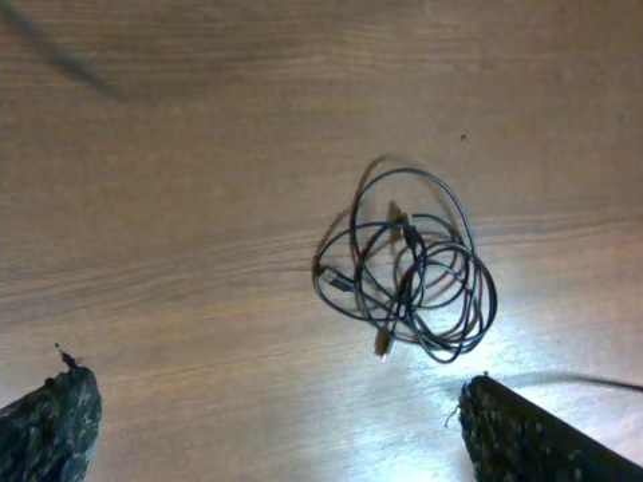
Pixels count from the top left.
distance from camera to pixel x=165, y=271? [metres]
0.34 m
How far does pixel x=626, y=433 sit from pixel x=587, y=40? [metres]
0.44 m
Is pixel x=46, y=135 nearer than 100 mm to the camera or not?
No
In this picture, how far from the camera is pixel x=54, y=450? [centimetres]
7 cm
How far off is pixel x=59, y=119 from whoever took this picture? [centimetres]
30 cm
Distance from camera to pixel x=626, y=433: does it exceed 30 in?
No
